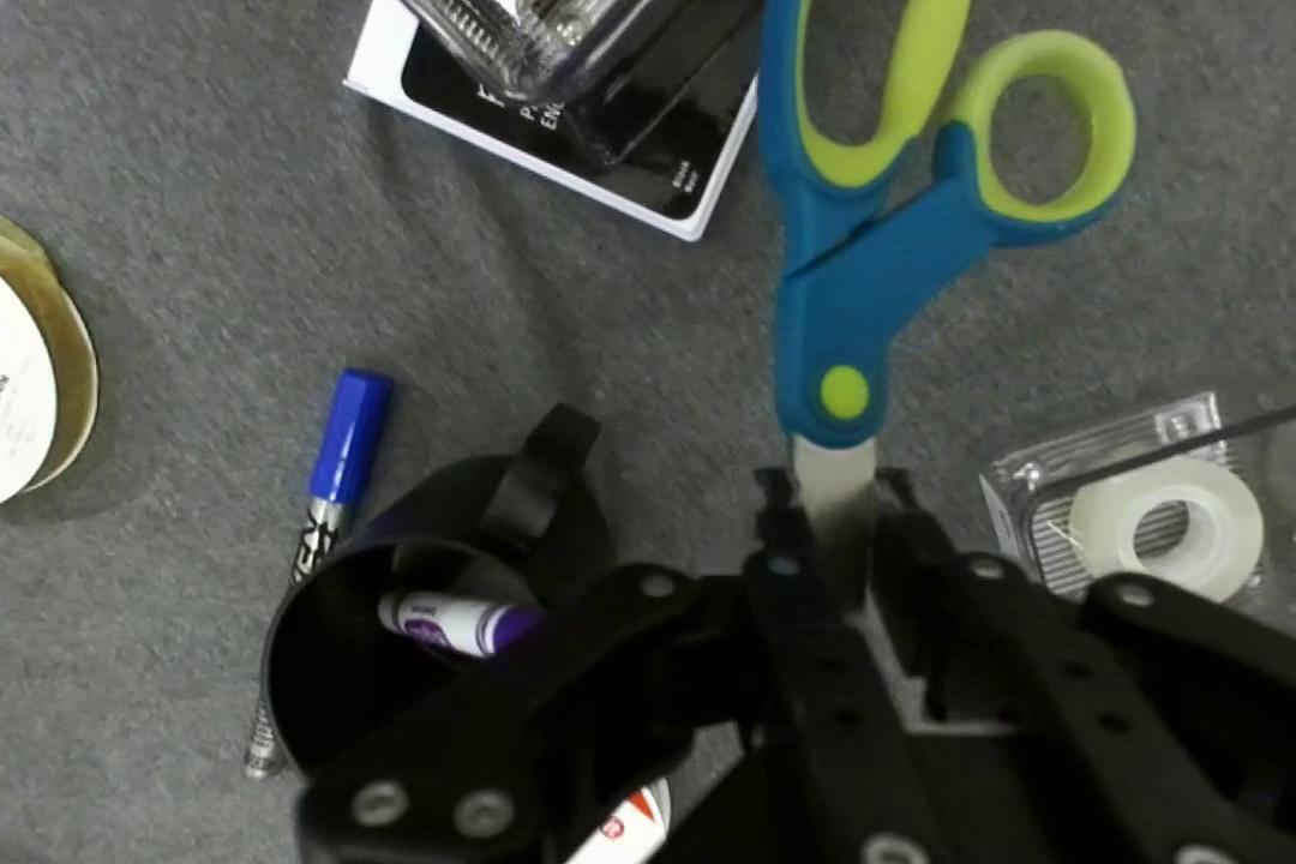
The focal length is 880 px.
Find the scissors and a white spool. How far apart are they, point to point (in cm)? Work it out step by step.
Scissors: at (870, 259), depth ≈ 14.4 cm
White spool: at (1206, 565), depth ≈ 25.6 cm
Difference across the image ≈ 13.9 cm
Depth difference = 25.6 − 14.4 = 11.2 cm
Distance = √(difference across the image² + depth difference²) = √(13.9² + 11.2²) = 17.9 cm
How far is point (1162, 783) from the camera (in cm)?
7.8
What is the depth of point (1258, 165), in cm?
28.0
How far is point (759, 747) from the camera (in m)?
0.100
